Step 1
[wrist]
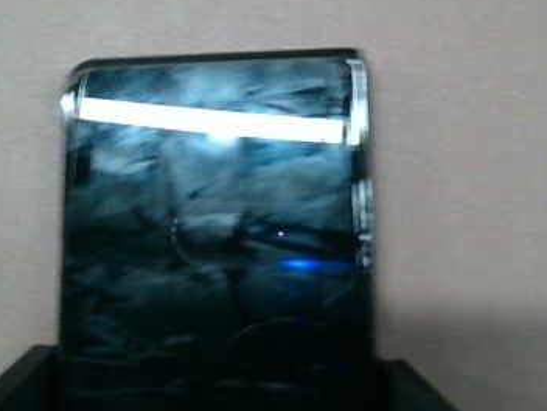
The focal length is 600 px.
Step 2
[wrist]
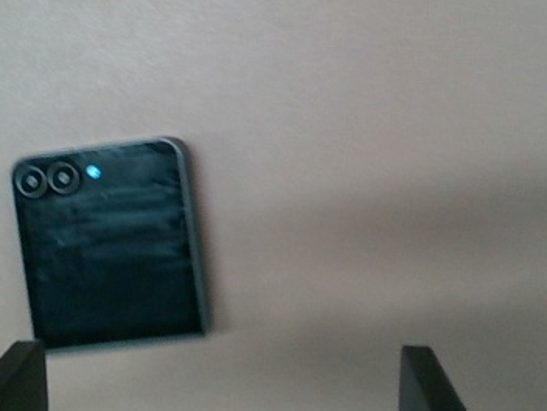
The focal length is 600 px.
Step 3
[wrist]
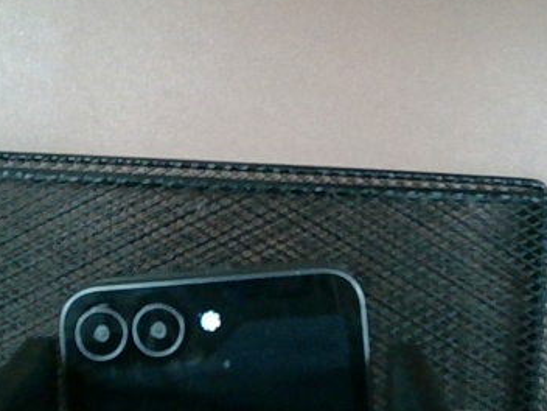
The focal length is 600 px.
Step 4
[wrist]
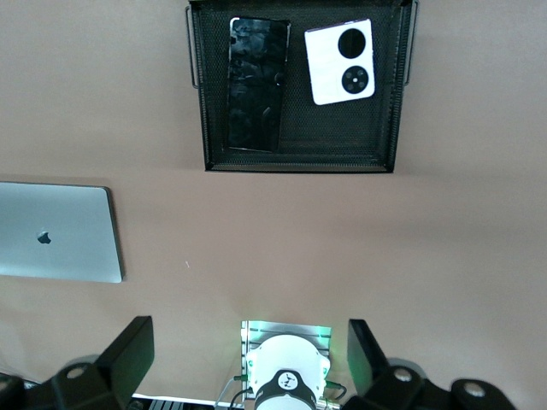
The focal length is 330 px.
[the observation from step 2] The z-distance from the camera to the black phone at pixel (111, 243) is 24.9 cm.
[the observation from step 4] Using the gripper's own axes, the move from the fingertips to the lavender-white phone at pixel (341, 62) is 9.0 cm right, 20.0 cm up and 24.4 cm forward.
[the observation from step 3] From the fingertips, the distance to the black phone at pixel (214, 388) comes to 2.5 cm.
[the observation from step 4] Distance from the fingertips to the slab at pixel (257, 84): 32.2 cm.
